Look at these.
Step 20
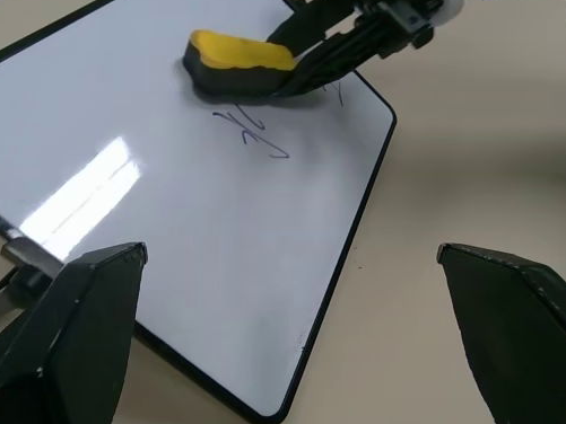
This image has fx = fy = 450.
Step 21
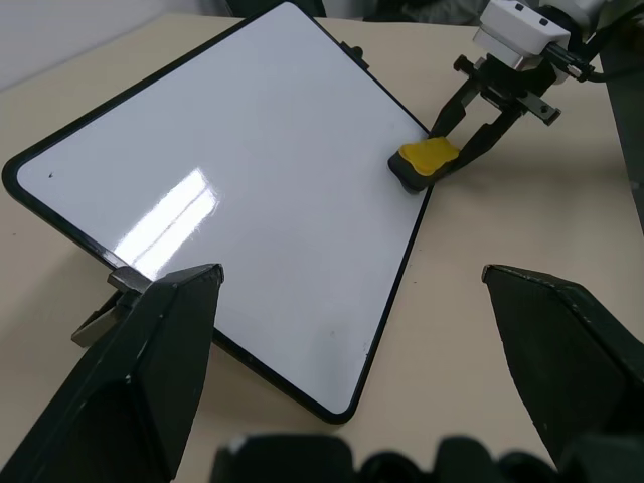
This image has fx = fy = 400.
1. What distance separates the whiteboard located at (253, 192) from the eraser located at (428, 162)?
about 15.1 centimeters
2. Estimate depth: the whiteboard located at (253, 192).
about 22.9 centimeters
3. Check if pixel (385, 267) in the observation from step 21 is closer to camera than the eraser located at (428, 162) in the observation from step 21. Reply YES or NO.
YES
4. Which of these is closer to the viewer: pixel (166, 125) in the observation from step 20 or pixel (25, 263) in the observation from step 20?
pixel (25, 263) in the observation from step 20
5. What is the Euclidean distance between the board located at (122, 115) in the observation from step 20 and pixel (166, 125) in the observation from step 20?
about 2.3 centimeters
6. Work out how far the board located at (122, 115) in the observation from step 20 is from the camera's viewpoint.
about 21.1 centimeters
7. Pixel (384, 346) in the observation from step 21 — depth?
about 23.7 centimeters
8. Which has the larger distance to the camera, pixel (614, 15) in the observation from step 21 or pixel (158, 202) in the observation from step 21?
pixel (614, 15) in the observation from step 21
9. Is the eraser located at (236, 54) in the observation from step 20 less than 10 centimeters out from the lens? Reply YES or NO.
NO
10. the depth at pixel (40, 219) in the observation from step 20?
about 16.8 centimeters
